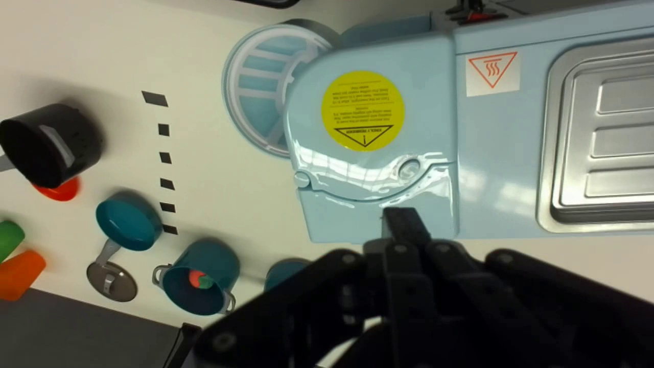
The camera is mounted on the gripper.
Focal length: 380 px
Can I get the width of the yellow round sticker (cm)? Round it. 6 centimeters
Guess how far the yellow round sticker is from the lens. Answer in cm. Round it. 28 centimeters
